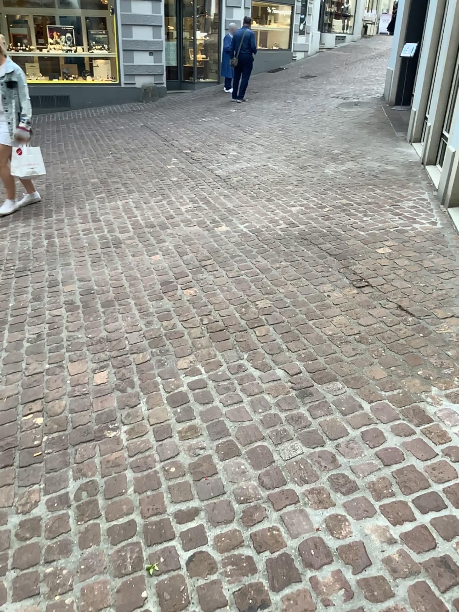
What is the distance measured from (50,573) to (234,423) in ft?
2.78

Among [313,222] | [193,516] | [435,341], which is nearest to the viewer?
[193,516]

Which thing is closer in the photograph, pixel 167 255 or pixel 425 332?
pixel 425 332

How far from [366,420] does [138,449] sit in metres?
0.91

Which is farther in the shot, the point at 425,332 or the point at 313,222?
the point at 313,222

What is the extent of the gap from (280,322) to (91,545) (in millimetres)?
1511

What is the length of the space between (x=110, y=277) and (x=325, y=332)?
1657 millimetres

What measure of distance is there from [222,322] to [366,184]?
2.81 meters

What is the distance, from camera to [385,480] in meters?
1.77

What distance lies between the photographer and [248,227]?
421 cm

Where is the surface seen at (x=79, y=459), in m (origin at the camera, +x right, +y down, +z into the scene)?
(-0.59, 0.63, 2.02)

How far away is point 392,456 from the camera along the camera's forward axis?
6.11ft

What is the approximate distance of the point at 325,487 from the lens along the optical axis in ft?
5.79

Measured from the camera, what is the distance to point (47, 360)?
2.68 metres

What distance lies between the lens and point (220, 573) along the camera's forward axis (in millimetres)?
1525

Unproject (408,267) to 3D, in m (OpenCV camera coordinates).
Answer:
(1.17, -0.20, 3.30)

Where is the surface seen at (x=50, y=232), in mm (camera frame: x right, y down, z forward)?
(-1613, -610, 4621)

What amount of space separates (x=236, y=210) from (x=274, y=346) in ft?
7.45

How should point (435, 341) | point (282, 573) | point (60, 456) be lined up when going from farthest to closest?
point (435, 341) > point (60, 456) > point (282, 573)

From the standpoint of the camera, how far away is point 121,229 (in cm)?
447

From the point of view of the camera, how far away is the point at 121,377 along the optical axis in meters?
2.48

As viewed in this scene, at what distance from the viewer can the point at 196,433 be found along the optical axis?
2078 millimetres

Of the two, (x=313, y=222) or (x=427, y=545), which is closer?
(x=427, y=545)
